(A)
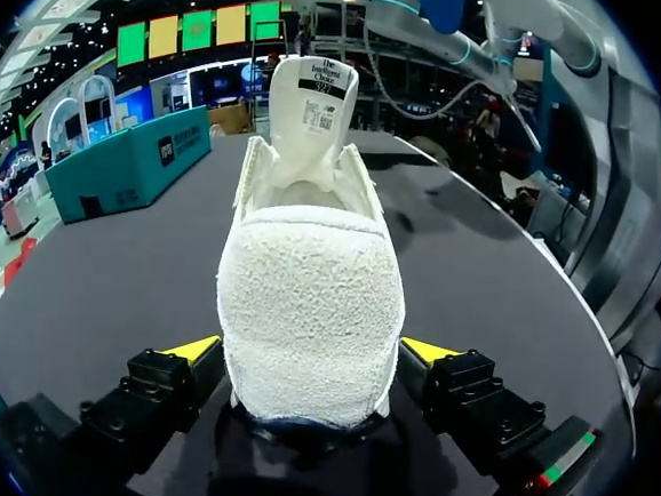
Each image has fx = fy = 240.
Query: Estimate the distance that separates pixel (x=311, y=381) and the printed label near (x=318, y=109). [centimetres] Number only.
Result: 16.1
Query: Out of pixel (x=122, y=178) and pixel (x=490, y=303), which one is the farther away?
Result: pixel (x=122, y=178)
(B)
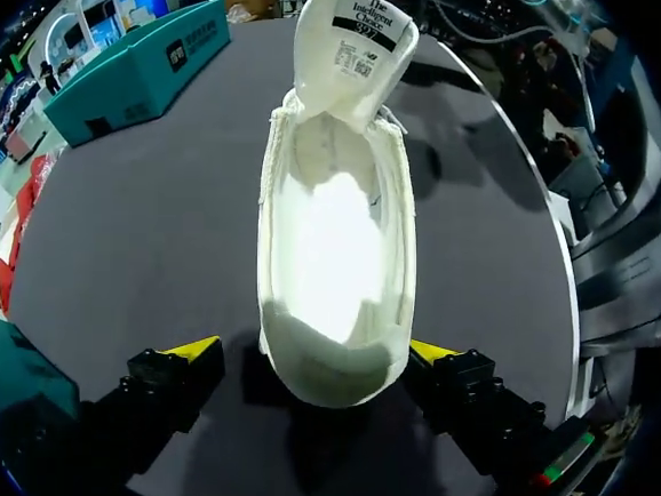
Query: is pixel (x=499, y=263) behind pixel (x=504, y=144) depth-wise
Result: no
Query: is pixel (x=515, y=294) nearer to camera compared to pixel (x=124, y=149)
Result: yes
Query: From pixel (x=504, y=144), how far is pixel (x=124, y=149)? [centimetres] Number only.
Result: 61.2
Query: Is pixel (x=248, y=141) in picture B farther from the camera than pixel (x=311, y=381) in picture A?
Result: yes
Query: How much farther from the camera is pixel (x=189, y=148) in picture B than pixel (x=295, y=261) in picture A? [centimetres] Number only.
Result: 17.8
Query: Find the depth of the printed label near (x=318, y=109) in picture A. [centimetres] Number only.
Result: 14.9
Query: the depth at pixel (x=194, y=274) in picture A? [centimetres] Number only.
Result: 20.7
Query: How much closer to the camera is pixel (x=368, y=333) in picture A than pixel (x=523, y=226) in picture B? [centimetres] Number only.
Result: 16.3
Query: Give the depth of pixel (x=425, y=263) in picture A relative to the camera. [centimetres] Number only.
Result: 23.3
